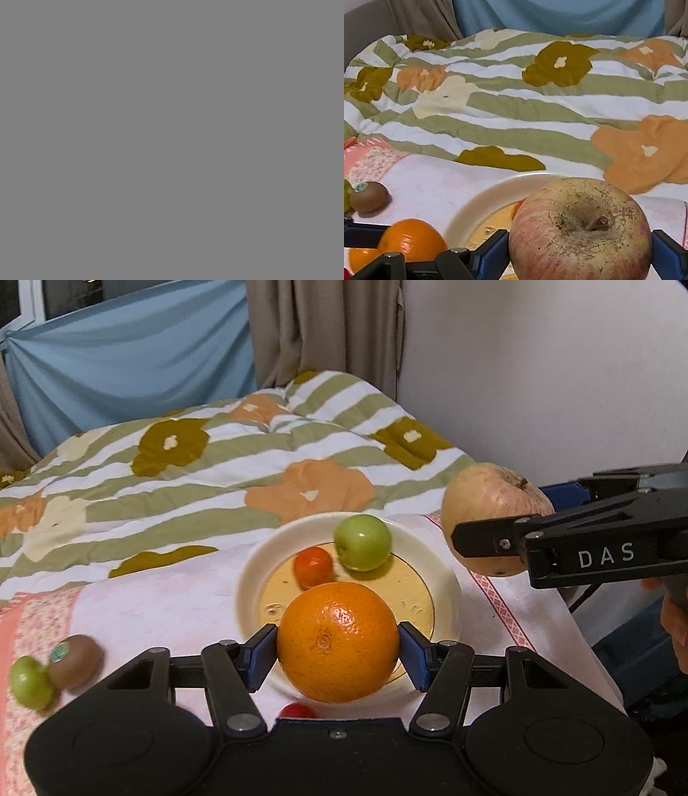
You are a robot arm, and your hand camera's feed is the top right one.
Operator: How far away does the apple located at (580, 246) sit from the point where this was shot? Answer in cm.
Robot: 10.6cm
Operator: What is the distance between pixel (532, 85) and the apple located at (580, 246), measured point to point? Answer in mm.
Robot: 867mm
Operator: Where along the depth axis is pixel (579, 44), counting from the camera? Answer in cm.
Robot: 99.6cm
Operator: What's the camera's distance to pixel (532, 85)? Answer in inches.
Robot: 37.3in
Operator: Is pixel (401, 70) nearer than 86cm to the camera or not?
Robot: no
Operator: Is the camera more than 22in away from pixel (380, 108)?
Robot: yes
